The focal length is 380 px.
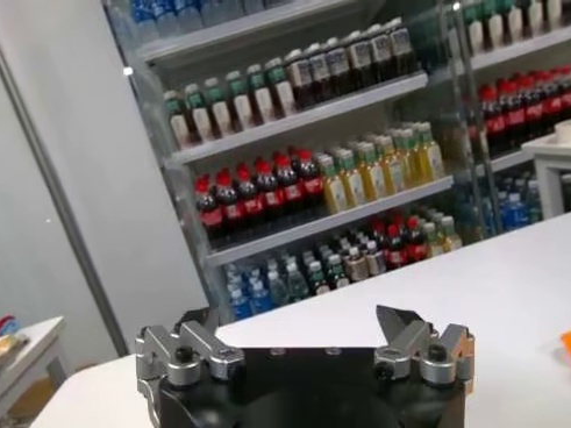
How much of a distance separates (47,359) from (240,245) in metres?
0.624

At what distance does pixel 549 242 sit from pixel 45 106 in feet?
6.148

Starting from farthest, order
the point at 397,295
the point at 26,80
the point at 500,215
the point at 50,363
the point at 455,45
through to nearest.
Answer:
the point at 26,80 → the point at 500,215 → the point at 455,45 → the point at 50,363 → the point at 397,295

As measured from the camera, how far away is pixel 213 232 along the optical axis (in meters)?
1.295

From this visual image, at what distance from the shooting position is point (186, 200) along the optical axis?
49.33 inches

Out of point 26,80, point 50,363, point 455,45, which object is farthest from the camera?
point 26,80

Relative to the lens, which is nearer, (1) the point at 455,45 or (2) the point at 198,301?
(1) the point at 455,45

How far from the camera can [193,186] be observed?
1.405m

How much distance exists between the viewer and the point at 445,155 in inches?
52.45

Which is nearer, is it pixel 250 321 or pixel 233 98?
pixel 250 321

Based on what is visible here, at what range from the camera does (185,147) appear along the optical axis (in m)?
1.236

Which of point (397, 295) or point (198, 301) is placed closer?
point (397, 295)

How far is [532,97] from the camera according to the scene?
135.3cm

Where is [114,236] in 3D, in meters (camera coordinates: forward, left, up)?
(1.789, 0.811, -0.107)

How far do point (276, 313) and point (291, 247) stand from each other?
92.7 centimetres

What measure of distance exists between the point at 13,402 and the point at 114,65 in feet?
4.583

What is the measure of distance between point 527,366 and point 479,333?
67 millimetres

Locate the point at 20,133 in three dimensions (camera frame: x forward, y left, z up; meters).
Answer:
(1.657, 1.175, 0.357)

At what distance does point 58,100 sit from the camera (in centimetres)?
165.3

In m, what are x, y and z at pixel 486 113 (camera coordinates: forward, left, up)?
(1.345, -0.695, 0.347)

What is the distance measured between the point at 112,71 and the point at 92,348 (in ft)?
4.366

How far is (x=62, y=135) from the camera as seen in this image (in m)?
1.680

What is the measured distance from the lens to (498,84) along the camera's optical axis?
59.94 inches
